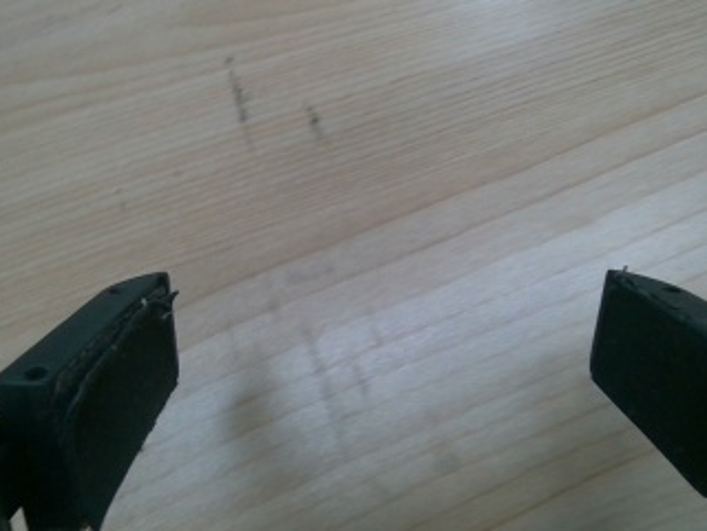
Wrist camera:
(1) I want to know how far pixel (x=40, y=284) is from pixel (x=571, y=178).
A. 24.4 cm B. 39.5 cm C. 15.1 cm D. 63.8 cm
Solution: C
(2) Out of pixel (x=542, y=401) and pixel (x=127, y=401), which is closer in?
A. pixel (x=542, y=401) B. pixel (x=127, y=401)
Solution: B
(3) depth from camera for pixel (x=571, y=178)
A. 13.1 cm B. 8.0 cm
Solution: A
(4) Need depth of pixel (x=482, y=215) from the camera.
A. 3.7 cm B. 6.9 cm C. 12.9 cm
Solution: C
(5) Can you tell if pixel (x=40, y=284) is more than 8 cm away from the camera?
A. Yes B. No
Solution: A
(6) Roughly how far is pixel (x=445, y=129) from pixel (x=482, y=215) in the actual scene?
A. 6.5 cm B. 14.1 cm C. 3.0 cm D. 30.4 cm
Solution: C
(7) Pixel (x=418, y=361) is how far from the camera?
A. 11.5 cm B. 6.3 cm
Solution: A
